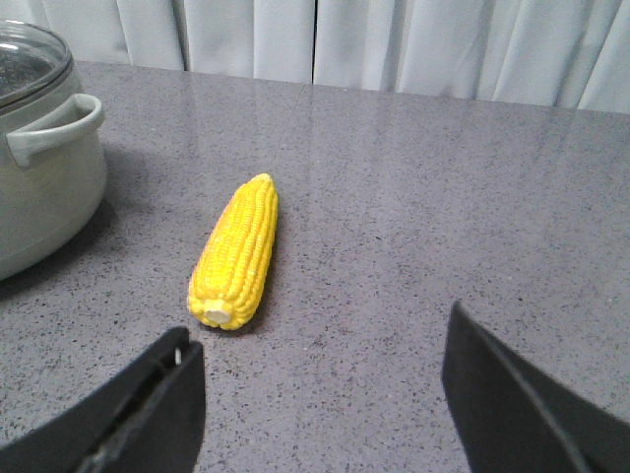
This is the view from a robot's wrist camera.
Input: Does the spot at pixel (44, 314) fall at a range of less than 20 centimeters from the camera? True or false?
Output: false
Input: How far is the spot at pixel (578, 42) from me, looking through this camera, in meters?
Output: roughly 0.650 meters
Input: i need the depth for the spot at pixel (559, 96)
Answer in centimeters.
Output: roughly 70.5 centimeters
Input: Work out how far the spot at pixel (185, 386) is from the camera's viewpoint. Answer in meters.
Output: roughly 0.103 meters
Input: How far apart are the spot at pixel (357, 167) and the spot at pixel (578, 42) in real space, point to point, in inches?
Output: roughly 14.4 inches
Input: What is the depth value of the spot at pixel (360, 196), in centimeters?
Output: roughly 49.6 centimeters
